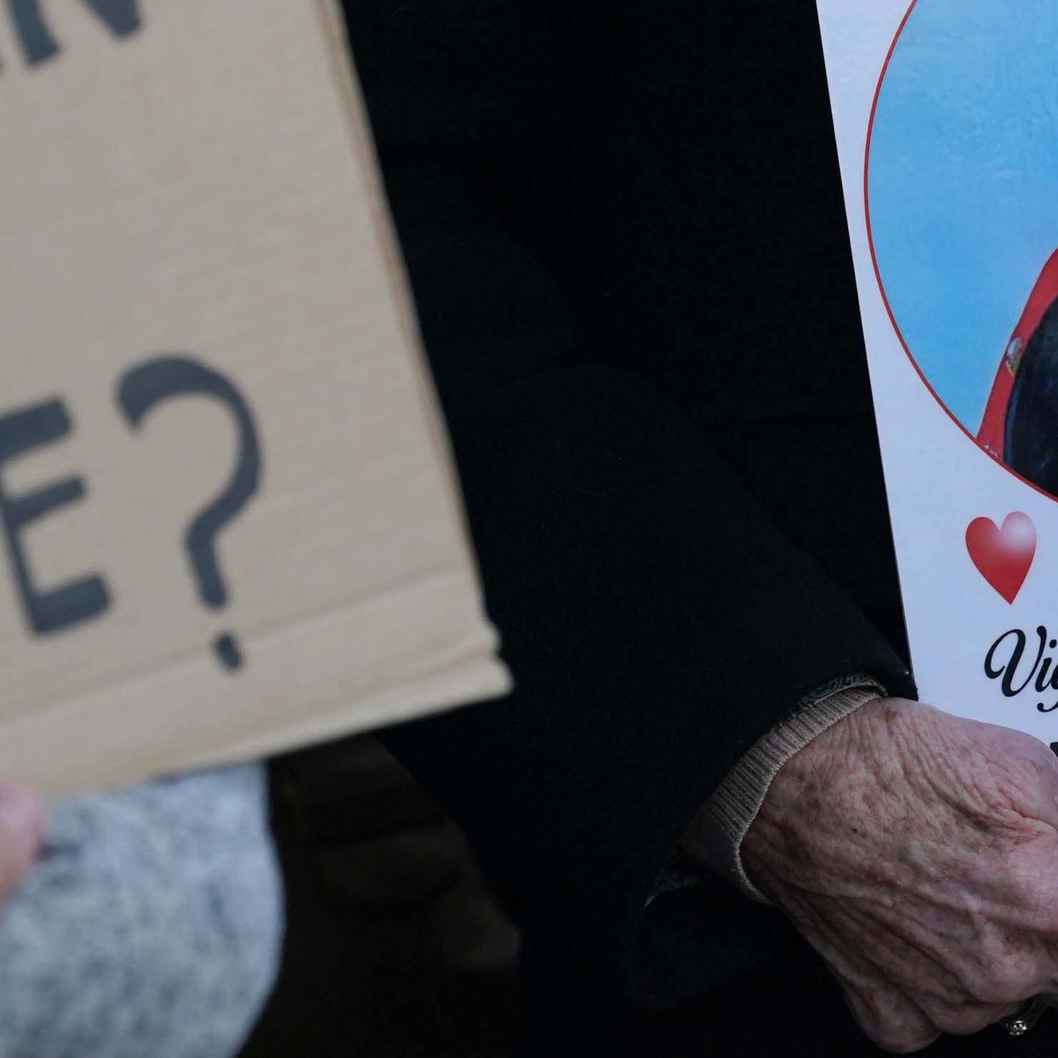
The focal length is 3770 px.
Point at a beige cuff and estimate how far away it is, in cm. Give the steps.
Position in the image: (762, 775)
Endpoints: (699, 863), (848, 678)
Span in the image = √((848 - 699)² + (863 - 678)²) = 238 px
Physical span ≈ 6.8 cm
Distance from the camera = focal length × physical span / span in the image = 3770 × 6.8 / 238 = 107.7 cm
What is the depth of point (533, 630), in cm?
110.9
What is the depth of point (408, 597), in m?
0.848
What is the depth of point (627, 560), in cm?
109.9
